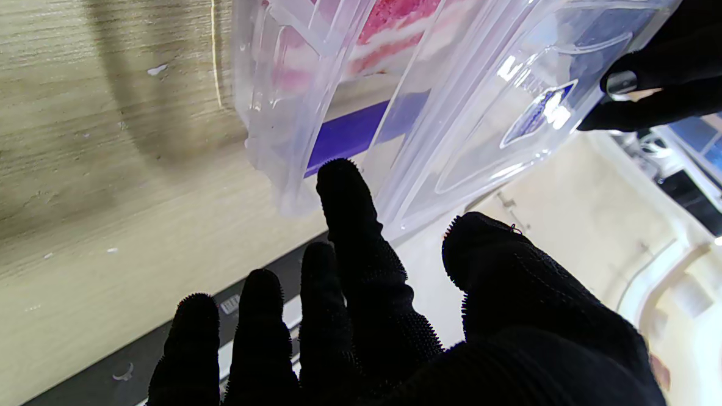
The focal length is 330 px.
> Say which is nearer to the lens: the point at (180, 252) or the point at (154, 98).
point at (154, 98)
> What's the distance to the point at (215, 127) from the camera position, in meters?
0.180
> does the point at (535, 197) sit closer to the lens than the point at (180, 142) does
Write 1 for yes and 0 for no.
0
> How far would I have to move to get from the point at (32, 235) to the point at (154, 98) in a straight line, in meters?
0.100
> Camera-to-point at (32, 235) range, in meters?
0.161
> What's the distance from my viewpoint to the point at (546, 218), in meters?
0.723
